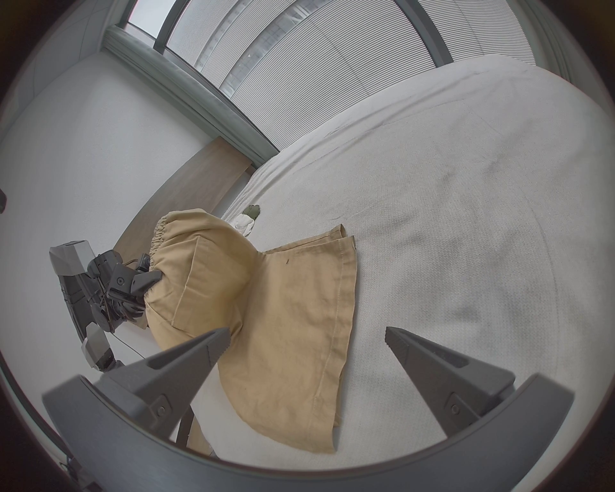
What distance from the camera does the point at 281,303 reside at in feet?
0.76

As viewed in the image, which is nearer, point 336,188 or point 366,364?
point 366,364

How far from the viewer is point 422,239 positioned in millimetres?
148

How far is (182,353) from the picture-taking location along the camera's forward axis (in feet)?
0.17

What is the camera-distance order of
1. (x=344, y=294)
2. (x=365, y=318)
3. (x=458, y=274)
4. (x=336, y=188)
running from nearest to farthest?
(x=458, y=274) → (x=365, y=318) → (x=344, y=294) → (x=336, y=188)

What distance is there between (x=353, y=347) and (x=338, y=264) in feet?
0.33

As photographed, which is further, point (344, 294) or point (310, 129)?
point (310, 129)

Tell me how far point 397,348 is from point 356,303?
9.2 centimetres

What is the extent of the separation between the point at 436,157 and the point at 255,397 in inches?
16.03

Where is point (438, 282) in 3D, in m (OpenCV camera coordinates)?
(0.113, 0.031, 0.117)

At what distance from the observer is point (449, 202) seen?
0.14 meters

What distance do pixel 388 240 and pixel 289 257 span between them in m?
0.16

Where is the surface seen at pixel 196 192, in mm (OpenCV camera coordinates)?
(-774, -379, 1000)

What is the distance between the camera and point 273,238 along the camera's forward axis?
38.6 centimetres

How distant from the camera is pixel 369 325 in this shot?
14.2 cm

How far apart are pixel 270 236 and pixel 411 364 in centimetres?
37.6

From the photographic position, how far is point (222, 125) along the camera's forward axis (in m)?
1.04

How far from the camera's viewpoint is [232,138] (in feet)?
3.77

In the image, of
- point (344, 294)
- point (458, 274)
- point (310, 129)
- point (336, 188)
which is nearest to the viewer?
point (458, 274)

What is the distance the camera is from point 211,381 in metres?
0.24

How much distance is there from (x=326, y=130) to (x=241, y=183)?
932 millimetres

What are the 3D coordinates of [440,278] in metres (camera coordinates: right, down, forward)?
(0.115, 0.027, 0.118)

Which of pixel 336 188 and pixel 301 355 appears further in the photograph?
pixel 336 188
